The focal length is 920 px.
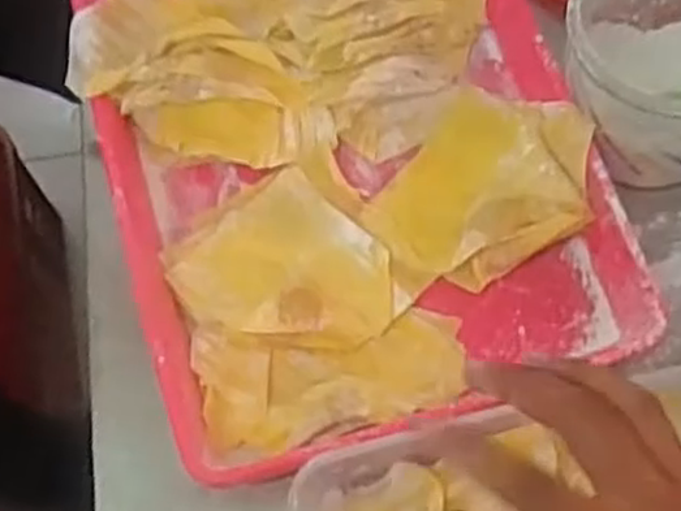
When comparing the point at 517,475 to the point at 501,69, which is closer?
the point at 517,475

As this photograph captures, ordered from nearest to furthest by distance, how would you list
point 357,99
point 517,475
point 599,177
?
point 517,475 < point 599,177 < point 357,99

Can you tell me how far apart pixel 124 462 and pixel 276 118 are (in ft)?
0.763

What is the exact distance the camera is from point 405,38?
0.593 m

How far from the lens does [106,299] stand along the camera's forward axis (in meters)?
0.587

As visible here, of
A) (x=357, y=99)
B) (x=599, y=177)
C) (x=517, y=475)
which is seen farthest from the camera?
(x=357, y=99)

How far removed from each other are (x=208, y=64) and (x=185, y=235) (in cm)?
10.9

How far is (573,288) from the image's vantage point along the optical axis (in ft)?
1.822

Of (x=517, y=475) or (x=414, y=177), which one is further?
(x=414, y=177)

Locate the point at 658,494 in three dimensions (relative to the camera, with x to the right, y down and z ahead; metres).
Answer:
(0.114, 0.086, 0.326)

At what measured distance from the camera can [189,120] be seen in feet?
1.900

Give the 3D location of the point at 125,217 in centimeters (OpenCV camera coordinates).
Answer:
(-12.9, -2.3, 55.5)

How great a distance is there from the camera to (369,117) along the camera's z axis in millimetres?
613

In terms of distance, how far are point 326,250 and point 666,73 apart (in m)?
0.263

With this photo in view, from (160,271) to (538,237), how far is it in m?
0.228

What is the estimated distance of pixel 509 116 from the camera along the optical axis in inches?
23.56

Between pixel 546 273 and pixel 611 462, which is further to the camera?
pixel 546 273

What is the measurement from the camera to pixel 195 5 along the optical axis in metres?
0.650

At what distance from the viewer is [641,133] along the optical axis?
52.2 centimetres

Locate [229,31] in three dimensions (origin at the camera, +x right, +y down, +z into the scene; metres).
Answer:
(-0.071, -0.143, 0.591)

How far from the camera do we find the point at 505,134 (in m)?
0.596

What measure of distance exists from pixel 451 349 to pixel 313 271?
0.315 feet

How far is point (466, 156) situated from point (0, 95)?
3.374ft
